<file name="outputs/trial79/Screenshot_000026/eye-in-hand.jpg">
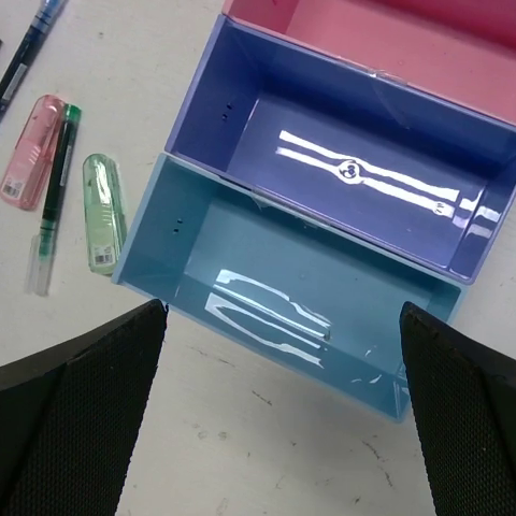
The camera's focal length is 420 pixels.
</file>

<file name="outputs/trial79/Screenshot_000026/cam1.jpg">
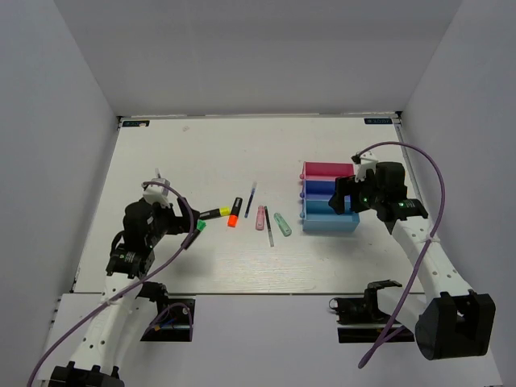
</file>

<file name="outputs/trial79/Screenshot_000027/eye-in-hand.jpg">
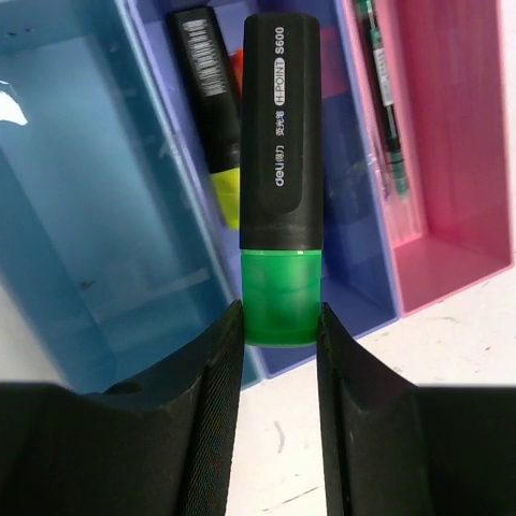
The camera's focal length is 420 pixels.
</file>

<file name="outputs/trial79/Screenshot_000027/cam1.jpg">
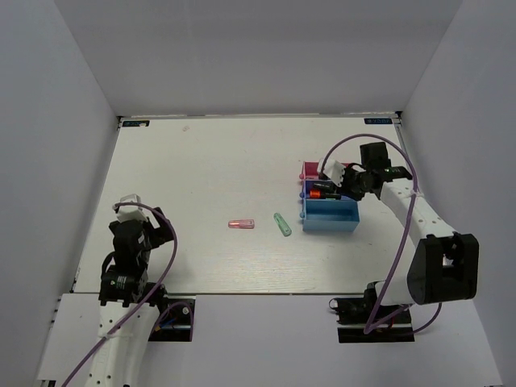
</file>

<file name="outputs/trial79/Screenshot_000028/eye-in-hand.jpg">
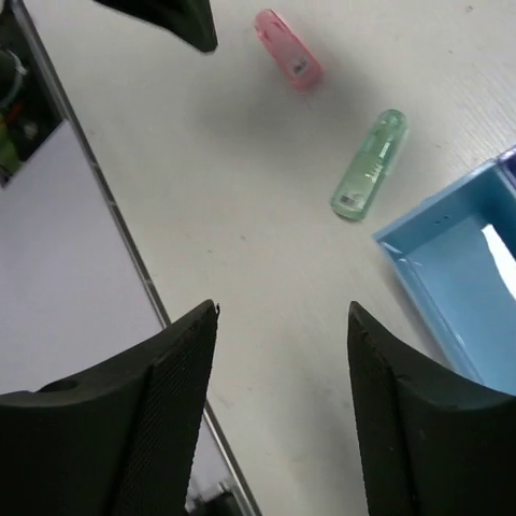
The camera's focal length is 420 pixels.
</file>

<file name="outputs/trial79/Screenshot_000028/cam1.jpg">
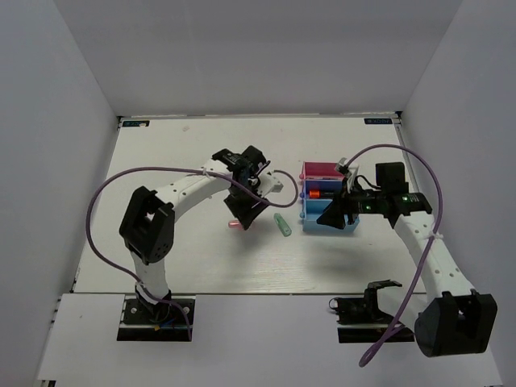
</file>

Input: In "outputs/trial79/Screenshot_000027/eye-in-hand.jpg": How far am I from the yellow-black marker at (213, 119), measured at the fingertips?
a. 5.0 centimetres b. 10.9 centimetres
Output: b. 10.9 centimetres
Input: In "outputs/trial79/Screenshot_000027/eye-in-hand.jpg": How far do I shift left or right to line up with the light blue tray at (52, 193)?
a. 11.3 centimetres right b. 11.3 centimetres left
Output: b. 11.3 centimetres left
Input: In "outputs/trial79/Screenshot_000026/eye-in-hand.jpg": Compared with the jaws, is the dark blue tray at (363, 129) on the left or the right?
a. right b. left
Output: a. right
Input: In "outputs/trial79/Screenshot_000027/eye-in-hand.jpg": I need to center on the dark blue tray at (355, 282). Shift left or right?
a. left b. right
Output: b. right
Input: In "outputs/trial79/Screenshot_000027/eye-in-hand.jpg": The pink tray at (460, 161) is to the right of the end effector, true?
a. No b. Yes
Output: b. Yes
